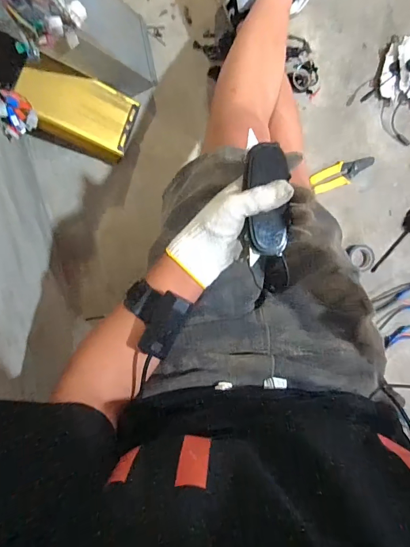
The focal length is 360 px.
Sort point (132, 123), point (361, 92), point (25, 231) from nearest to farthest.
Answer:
point (25, 231), point (132, 123), point (361, 92)

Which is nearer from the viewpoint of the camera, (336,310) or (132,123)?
(336,310)

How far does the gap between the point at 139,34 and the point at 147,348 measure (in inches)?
25.49

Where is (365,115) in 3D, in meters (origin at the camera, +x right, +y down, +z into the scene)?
(0.371, -0.366, 0.843)

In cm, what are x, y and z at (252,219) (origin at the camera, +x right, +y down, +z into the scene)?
(5.5, -6.3, 42.1)

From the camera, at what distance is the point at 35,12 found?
0.475 meters

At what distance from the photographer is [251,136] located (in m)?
0.421

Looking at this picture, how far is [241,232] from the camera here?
428 millimetres

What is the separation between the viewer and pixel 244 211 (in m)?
0.396

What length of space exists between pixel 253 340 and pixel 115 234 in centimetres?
46.3

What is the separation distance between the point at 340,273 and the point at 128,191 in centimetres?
48.5

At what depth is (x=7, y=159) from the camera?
616mm

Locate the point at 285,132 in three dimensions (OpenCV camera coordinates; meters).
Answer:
(0.144, -0.251, 0.649)

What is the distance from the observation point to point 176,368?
1.410 feet

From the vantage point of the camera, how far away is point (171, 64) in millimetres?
788

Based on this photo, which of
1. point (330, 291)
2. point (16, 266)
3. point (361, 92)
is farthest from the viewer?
point (361, 92)

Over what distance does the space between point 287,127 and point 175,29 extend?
362 mm

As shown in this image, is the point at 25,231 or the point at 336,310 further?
the point at 25,231

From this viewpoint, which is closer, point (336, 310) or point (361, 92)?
point (336, 310)

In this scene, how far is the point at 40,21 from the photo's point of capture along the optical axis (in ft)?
1.586

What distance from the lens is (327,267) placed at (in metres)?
0.494

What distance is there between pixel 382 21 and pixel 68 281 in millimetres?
911

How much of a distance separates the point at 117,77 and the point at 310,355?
0.596 metres
